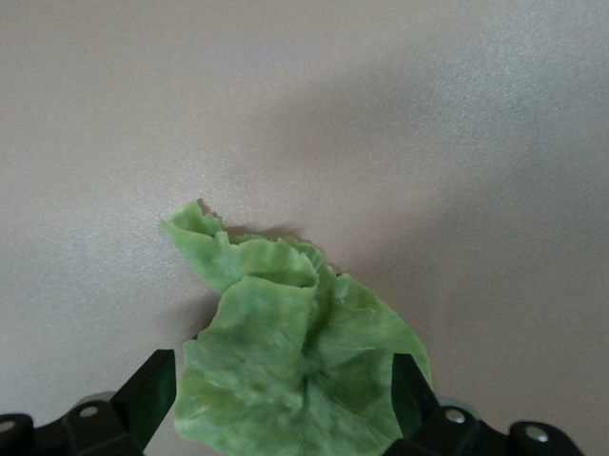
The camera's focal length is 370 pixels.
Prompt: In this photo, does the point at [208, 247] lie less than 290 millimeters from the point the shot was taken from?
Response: Yes.

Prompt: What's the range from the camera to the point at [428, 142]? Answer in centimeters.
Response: It's roughly 15.0 centimeters from the lens.

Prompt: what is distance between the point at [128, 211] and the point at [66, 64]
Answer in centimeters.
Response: Just about 6.4 centimeters.

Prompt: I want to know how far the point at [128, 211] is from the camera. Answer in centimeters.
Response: Roughly 15.6 centimeters from the viewpoint.

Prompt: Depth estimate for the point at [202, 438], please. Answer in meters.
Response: 0.157 meters or so.

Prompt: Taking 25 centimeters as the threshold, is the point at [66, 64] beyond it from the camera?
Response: No.

